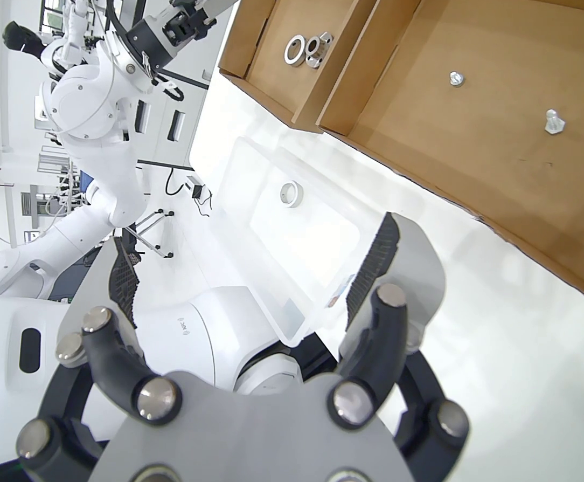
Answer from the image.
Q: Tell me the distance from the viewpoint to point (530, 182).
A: About 10 in.
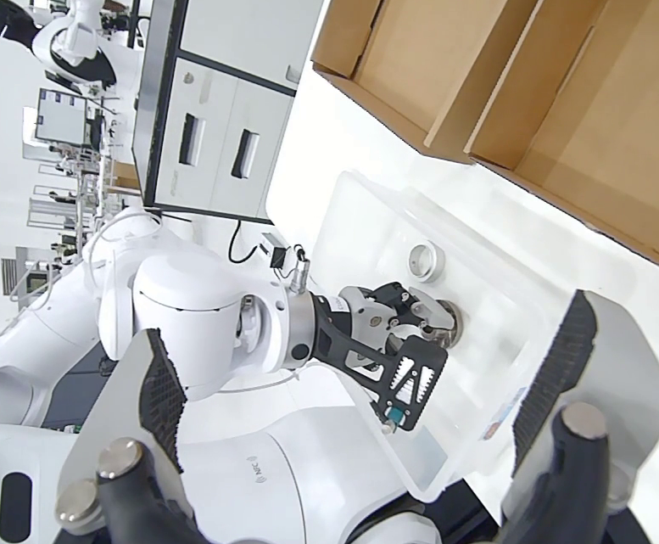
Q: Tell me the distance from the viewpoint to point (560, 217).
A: About 13 in.
